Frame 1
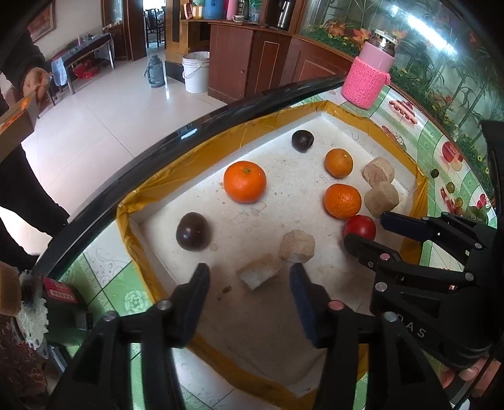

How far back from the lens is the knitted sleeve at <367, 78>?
0.242 metres
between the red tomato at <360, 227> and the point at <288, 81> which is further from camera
the point at <288, 81>
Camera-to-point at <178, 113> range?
1.310 metres
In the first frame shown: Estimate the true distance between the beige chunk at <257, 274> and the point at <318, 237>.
0.067 metres
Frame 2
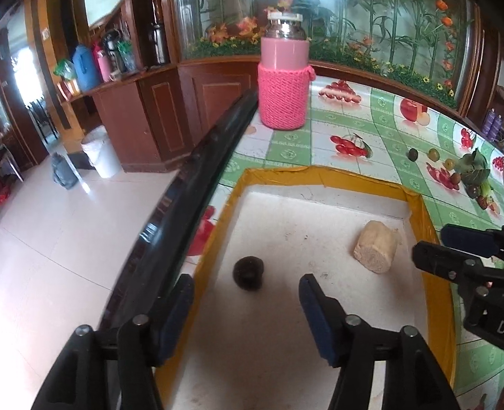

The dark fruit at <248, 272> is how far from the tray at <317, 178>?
0.105 metres
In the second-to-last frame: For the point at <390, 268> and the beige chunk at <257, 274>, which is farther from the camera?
the beige chunk at <257, 274>
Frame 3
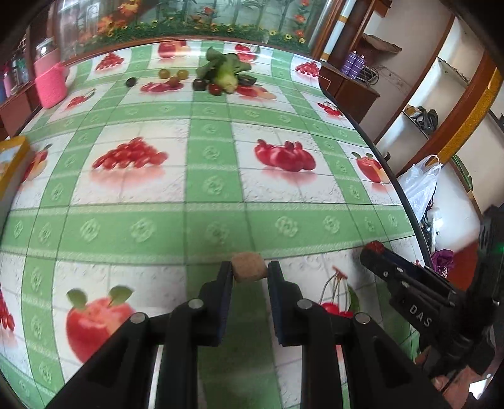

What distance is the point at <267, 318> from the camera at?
0.137 metres
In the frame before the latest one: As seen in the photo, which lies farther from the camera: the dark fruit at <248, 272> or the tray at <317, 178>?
the tray
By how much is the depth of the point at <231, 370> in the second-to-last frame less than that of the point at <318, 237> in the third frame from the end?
0.048 metres
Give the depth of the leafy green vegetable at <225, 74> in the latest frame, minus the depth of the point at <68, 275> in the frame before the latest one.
-0.584 metres
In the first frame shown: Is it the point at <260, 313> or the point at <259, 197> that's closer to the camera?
the point at <260, 313>
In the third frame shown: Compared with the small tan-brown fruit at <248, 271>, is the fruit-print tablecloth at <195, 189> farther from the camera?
yes
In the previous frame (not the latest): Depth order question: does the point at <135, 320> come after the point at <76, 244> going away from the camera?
no
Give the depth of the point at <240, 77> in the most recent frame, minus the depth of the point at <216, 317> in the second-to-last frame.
0.171 metres
